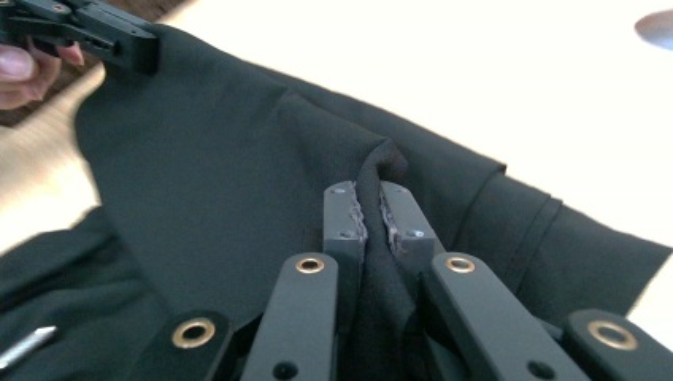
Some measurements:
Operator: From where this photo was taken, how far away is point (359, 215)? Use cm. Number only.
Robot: 9.2
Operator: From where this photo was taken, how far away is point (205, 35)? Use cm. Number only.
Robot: 34.2
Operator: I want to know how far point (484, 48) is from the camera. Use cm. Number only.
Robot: 23.5
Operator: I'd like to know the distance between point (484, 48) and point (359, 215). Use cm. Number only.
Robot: 20.0
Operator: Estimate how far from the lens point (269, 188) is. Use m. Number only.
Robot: 0.177
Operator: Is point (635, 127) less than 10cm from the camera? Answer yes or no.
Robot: No.
